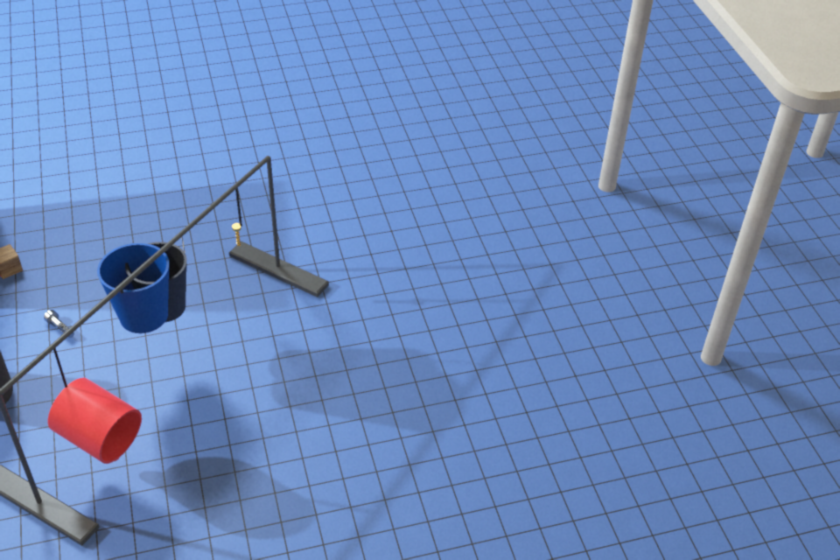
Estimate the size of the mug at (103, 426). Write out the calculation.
Real span ≈ 10.6 cm
Edges: (58, 396), (131, 444)
Span in the image = sqrt((131 - 58)^2 + (444 - 396)^2) = 87 px
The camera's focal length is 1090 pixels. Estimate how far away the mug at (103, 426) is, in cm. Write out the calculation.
Distance from the camera = focal length * real span / span in the image = 1090 * 10.6 / 87 = 132.8 cm
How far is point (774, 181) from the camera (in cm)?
128.0
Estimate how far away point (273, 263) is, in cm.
161.5
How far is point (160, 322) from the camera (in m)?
1.368
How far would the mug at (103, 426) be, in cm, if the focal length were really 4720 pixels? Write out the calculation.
Distance from the camera = focal length * real span / span in the image = 4720 * 10.6 / 87 = 575.1 cm
